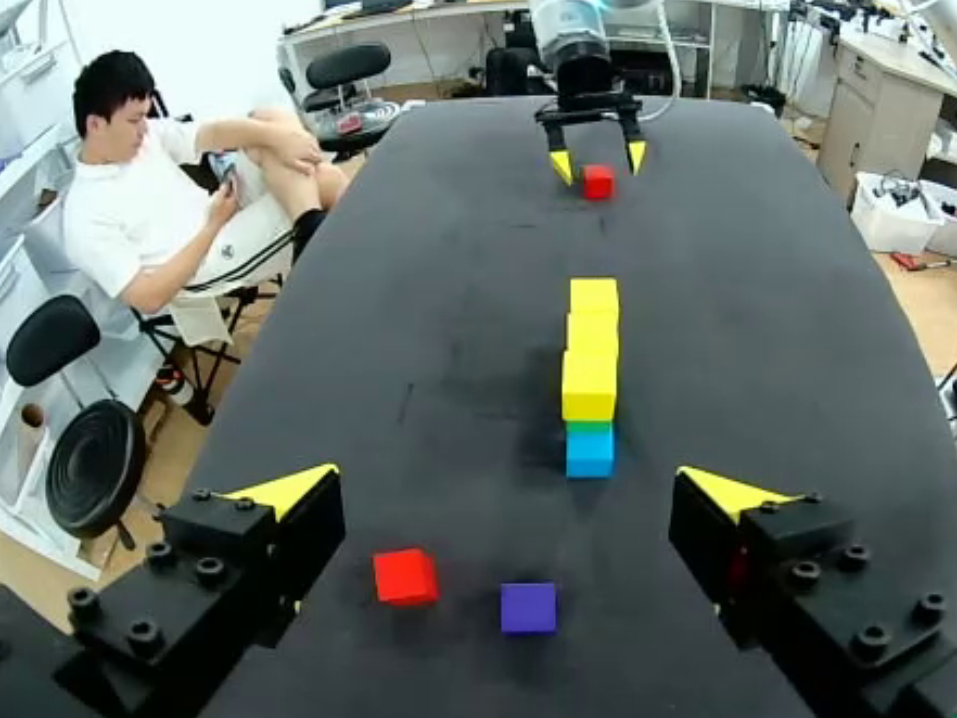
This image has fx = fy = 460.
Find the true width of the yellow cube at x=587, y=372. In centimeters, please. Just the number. 3.0
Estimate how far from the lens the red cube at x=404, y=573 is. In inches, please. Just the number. 9.3
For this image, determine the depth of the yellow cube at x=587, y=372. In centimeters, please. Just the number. 25.4
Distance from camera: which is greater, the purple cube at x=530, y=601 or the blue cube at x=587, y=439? blue cube
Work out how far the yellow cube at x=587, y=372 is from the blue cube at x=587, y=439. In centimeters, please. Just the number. 5.8
